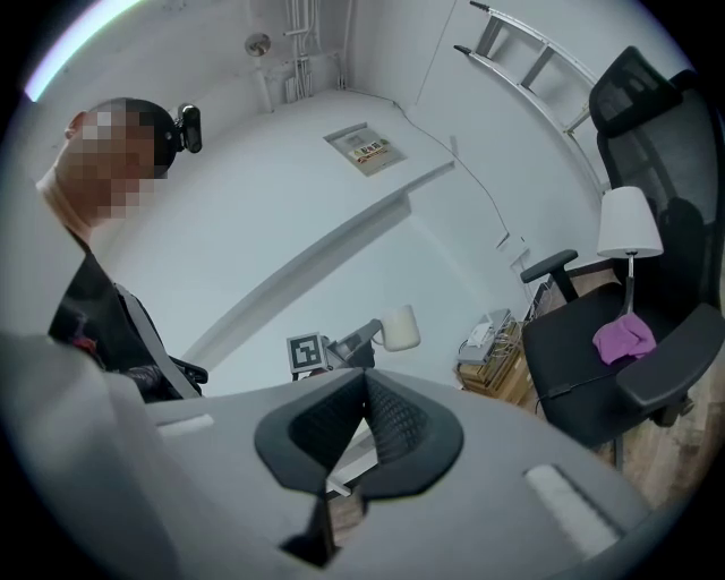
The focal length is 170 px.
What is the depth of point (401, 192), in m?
1.117
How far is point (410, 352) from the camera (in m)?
1.043
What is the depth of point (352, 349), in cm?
30.8
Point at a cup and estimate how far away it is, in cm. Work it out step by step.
Position in the image: (399, 325)
Edges: (393, 309), (403, 350)
Apparent size = sqrt((403 - 393)**2 + (350 - 309)**2) = 42 px
Real size ~ 8.7 cm
Depth = focal length * real size / apparent size = 170 * 8.7 / 42 = 35.2 cm
